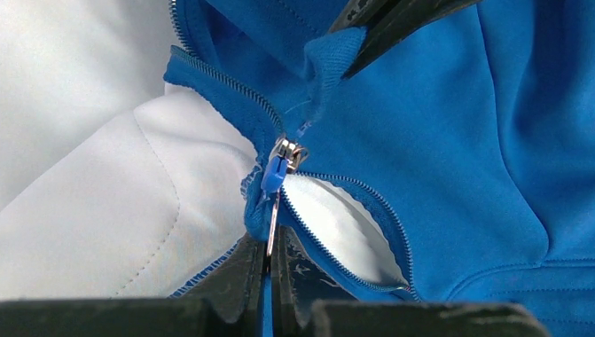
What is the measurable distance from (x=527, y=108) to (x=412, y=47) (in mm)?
103

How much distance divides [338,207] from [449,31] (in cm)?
15.2

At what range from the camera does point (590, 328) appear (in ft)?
0.903

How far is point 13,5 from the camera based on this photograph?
22.7 cm

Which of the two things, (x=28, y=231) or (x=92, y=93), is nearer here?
(x=28, y=231)

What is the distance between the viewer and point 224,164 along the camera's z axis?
6.64 inches

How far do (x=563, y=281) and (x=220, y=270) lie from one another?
0.293m

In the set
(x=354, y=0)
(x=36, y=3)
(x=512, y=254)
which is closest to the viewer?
(x=354, y=0)

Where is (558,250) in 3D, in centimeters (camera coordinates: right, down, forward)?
(18.7, 5.9, 27.7)

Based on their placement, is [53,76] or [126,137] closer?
[126,137]

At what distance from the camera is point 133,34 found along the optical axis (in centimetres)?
24.3

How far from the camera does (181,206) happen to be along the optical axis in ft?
0.522

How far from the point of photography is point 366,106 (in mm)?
266

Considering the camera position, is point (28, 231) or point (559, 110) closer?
point (28, 231)

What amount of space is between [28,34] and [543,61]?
355 millimetres

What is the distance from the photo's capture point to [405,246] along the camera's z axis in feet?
0.809

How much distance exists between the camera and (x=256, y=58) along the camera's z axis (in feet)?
0.840

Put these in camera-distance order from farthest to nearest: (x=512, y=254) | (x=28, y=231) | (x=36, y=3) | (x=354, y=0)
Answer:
(x=512, y=254) → (x=36, y=3) → (x=28, y=231) → (x=354, y=0)

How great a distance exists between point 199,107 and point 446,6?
0.127m

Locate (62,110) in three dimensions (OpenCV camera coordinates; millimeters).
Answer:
(-148, -37, 233)

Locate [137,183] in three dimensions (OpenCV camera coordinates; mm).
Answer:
(-71, 6, 165)

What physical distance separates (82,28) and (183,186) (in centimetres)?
14.8

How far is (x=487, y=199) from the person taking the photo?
0.273m
